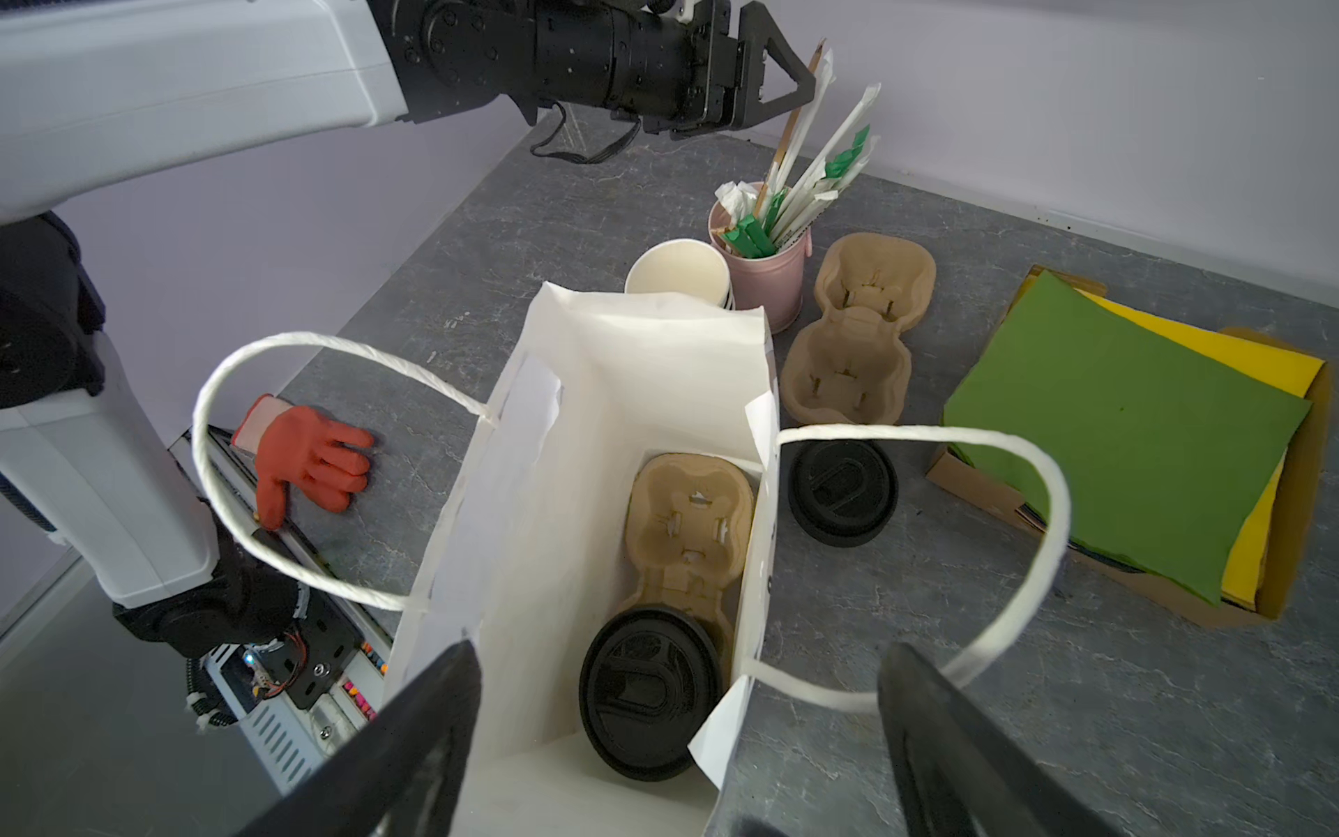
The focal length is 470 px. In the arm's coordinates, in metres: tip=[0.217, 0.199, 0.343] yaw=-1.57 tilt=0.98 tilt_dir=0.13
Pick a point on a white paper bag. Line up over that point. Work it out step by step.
White paper bag: at (616, 377)
Spot straight below the gripper: (748, 675)
Offset right in the picture ~ -0.064 m
Offset up in the picture ~ 0.161 m
Picture right, in the arm's axes = (cos(yaw), sin(yaw)) = (cos(-1.57), sin(-1.57)) = (0.001, -1.000)
Picture up, in the arm's axes = (-sin(yaw), cos(yaw)) = (1.000, 0.001)
Move = offset right * picture right + offset up * picture up = -0.064 * (0.001, -1.000) + 0.161 * (1.000, 0.001) = (0.161, 0.064) m
Target = tip + move = (0.217, 0.199) + (0.161, 0.064) = (0.378, 0.263) m
Length of the move = sqrt(0.161**2 + 0.064**2) = 0.173 m
Lined up already (within 0.02 m)? 0.173 >= 0.02, so no
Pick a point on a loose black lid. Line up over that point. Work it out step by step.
Loose black lid: at (841, 489)
Spot straight below the gripper: (748, 675)
Offset right in the picture ~ 0.089 m
Offset up in the picture ~ 0.128 m
Picture right, in the arm's axes = (cos(yaw), sin(yaw)) = (cos(-1.57), sin(-1.57)) = (0.001, -1.000)
Picture up, in the arm's axes = (-sin(yaw), cos(yaw)) = (1.000, 0.001)
Move = offset right * picture right + offset up * picture up = 0.089 * (0.001, -1.000) + 0.128 * (1.000, 0.001) = (0.128, -0.089) m
Target = tip + move = (0.217, 0.199) + (0.128, -0.089) = (0.345, 0.110) m
Length of the move = sqrt(0.128**2 + (-0.089)**2) = 0.156 m
Lined up already (within 0.02 m)? 0.156 >= 0.02, so no
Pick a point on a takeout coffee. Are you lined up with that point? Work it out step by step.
Takeout coffee: at (649, 692)
Spot straight below the gripper: (748, 675)
Offset right in the picture ~ -0.053 m
Offset up in the picture ~ -0.008 m
Picture right, in the arm's axes = (cos(yaw), sin(yaw)) = (cos(-1.57), sin(-1.57)) = (0.001, -1.000)
Picture up, in the arm's axes = (-sin(yaw), cos(yaw)) = (1.000, 0.001)
Move = offset right * picture right + offset up * picture up = -0.053 * (0.001, -1.000) + (-0.008) * (1.000, 0.001) = (-0.008, 0.053) m
Target = tip + move = (0.217, 0.199) + (-0.008, 0.053) = (0.209, 0.252) m
Length of the move = sqrt((-0.008)**2 + 0.053**2) = 0.054 m
Lined up (within 0.02 m)? 0.054 >= 0.02, so no
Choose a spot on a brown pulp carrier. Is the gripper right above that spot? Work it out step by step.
Brown pulp carrier: at (689, 522)
Spot straight below the gripper: (748, 675)
Offset right in the picture ~ -0.044 m
Offset up in the picture ~ 0.118 m
Picture right, in the arm's axes = (cos(yaw), sin(yaw)) = (cos(-1.57), sin(-1.57)) = (0.001, -1.000)
Picture up, in the arm's axes = (-sin(yaw), cos(yaw)) = (1.000, 0.001)
Move = offset right * picture right + offset up * picture up = -0.044 * (0.001, -1.000) + 0.118 * (1.000, 0.001) = (0.118, 0.044) m
Target = tip + move = (0.217, 0.199) + (0.118, 0.044) = (0.335, 0.243) m
Length of the move = sqrt(0.118**2 + 0.044**2) = 0.126 m
Lined up (within 0.02 m)? 0.126 >= 0.02, so no
